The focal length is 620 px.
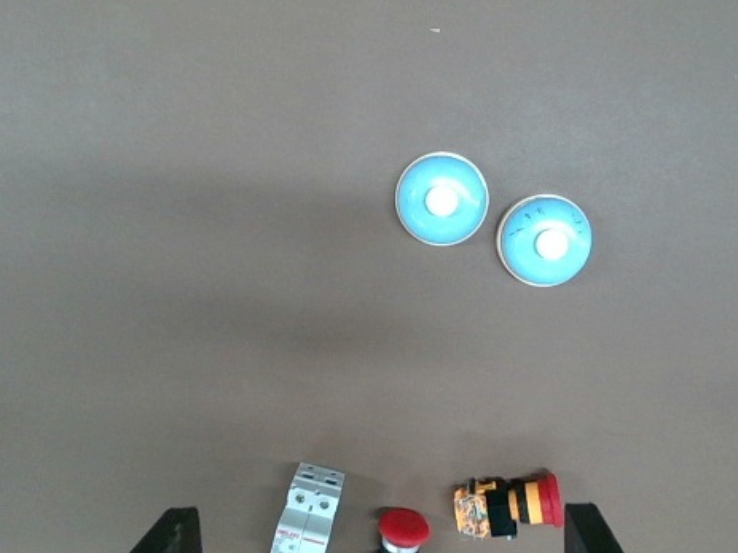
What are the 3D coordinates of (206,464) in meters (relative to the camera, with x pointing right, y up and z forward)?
(-0.124, -0.145, 0.483)

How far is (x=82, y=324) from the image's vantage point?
0.476 m

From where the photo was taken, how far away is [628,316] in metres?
0.426

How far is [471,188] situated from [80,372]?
1.061ft

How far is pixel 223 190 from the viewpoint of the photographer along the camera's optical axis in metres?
0.447

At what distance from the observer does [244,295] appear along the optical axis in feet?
1.502

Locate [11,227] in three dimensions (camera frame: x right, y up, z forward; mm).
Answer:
(-259, 36, 470)

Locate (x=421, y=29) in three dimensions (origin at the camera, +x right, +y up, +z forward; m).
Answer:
(0.036, 0.165, 0.414)

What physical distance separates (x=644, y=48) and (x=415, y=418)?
0.995 ft

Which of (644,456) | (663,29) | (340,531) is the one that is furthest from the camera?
(340,531)

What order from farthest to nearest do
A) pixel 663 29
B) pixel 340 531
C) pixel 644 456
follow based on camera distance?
pixel 340 531, pixel 644 456, pixel 663 29

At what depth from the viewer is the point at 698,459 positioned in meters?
0.435

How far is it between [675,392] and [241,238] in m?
0.334

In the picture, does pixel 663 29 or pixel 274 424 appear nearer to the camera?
pixel 663 29

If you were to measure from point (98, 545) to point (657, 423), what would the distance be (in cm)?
44.8

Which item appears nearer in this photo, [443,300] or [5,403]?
[443,300]

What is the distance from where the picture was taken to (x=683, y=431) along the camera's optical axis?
1.422ft

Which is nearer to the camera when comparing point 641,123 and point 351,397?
point 641,123

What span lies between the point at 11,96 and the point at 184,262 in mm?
164

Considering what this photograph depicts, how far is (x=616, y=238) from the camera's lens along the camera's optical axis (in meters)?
0.419

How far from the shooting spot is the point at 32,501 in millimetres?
506

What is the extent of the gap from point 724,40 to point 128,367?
48.0cm

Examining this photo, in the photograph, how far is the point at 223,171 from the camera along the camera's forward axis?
0.445 meters
